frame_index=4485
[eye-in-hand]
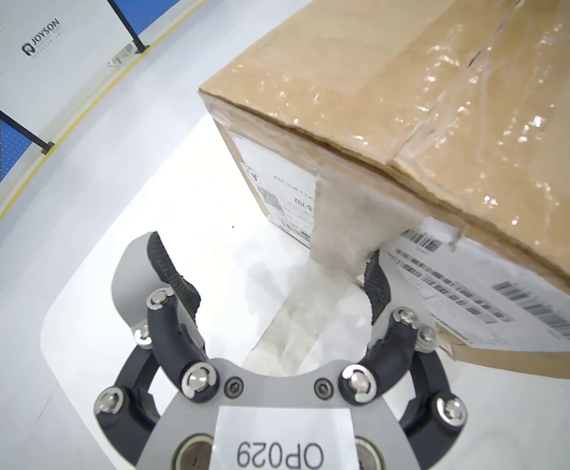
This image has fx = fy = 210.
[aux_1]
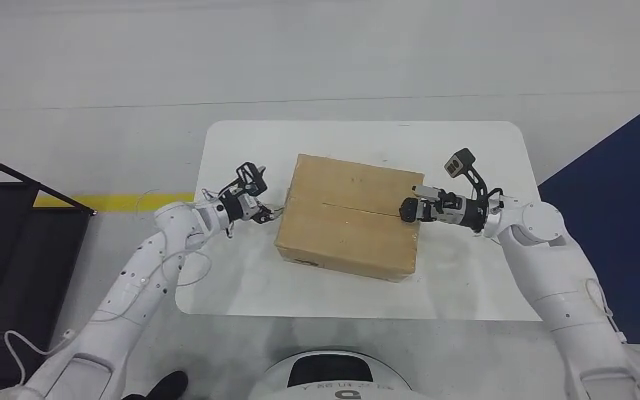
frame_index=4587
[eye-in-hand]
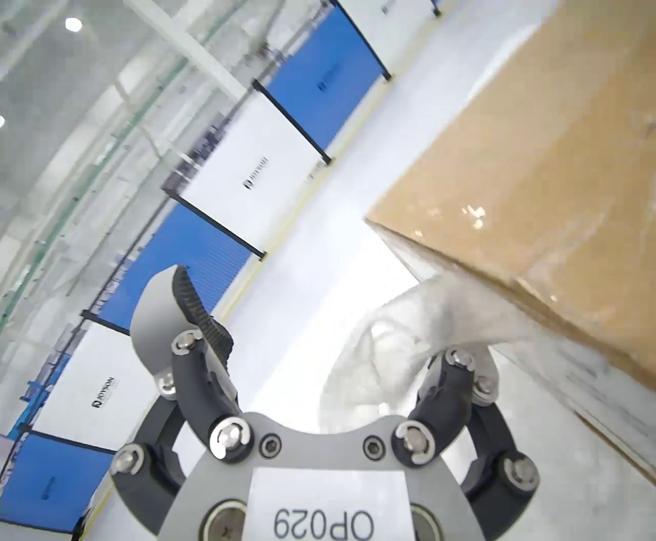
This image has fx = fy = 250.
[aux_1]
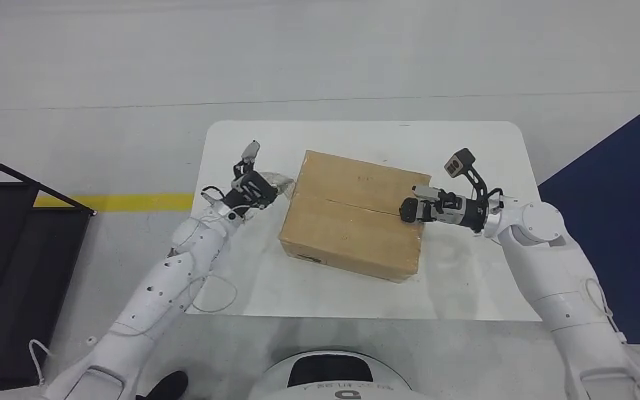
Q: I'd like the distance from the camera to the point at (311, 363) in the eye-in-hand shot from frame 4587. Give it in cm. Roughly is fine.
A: 133 centimetres
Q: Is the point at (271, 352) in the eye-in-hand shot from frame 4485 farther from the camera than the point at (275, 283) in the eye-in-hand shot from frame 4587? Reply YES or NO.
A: NO
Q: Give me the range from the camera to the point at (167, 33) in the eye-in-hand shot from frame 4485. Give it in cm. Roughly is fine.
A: 208 centimetres
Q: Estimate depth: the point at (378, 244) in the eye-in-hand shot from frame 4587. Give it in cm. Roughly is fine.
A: 147 centimetres
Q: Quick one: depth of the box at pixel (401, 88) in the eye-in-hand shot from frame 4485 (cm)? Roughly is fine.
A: 9 centimetres
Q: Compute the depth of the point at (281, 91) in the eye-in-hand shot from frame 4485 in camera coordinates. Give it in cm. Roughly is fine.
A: 11 centimetres
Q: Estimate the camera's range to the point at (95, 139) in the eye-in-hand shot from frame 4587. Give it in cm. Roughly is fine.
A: 543 centimetres
